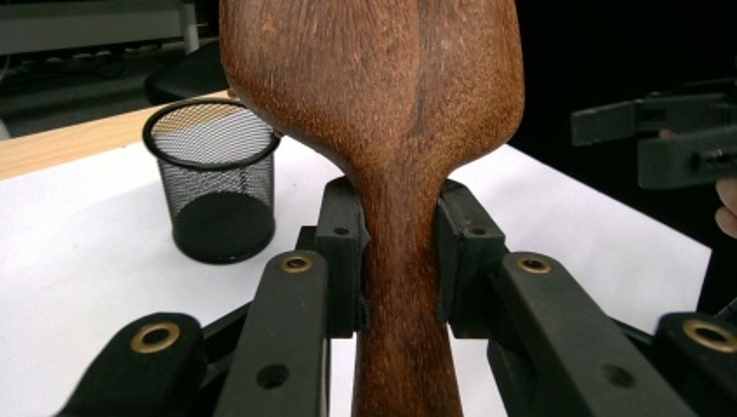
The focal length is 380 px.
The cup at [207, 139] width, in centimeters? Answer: 7.5 centimeters.
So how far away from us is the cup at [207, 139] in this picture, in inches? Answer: 11.4 inches.
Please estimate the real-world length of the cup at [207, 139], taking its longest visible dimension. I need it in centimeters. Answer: 12.7 centimeters.
